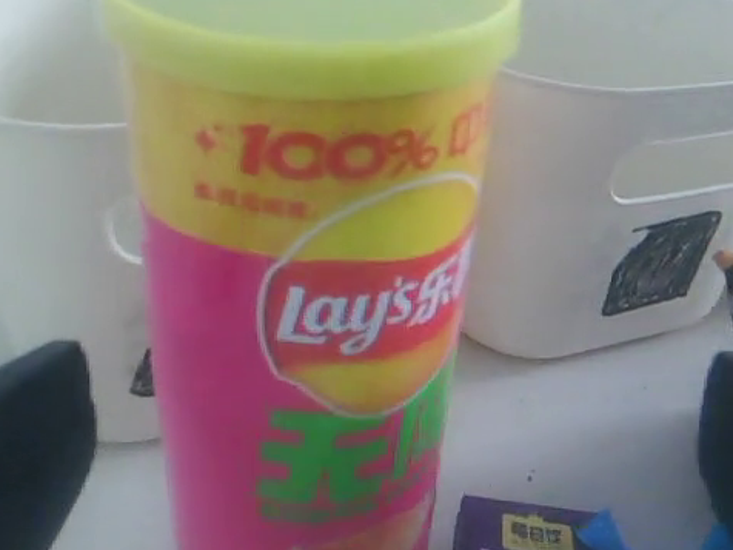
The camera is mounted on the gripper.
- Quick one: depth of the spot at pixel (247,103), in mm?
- Roughly 108 mm.
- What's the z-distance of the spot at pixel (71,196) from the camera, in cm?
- Roughly 23 cm.
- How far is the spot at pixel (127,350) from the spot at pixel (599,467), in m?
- Roughly 0.19 m.
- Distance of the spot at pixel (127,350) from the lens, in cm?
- Roughly 28 cm.
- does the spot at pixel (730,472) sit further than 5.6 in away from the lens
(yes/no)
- No.
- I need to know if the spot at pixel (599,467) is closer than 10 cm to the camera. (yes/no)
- No.
